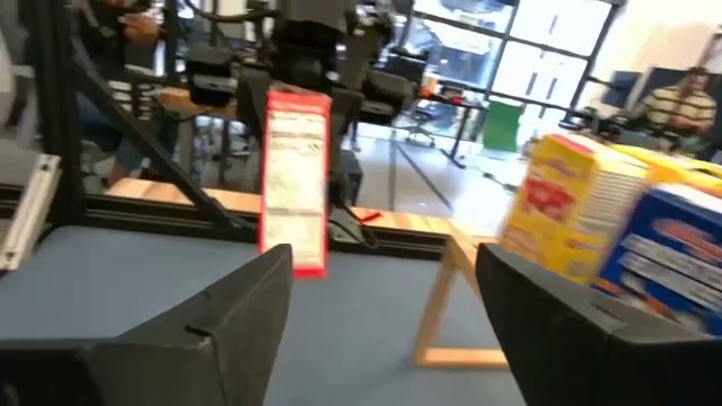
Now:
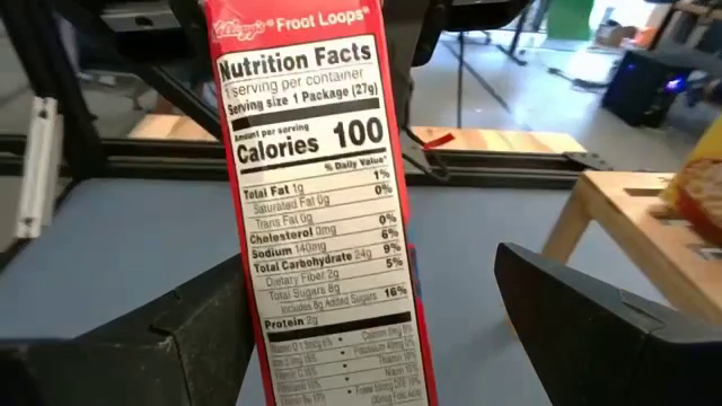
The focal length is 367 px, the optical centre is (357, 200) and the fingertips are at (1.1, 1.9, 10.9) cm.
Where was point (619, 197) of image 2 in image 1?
[467, 249]
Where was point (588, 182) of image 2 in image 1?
[453, 240]
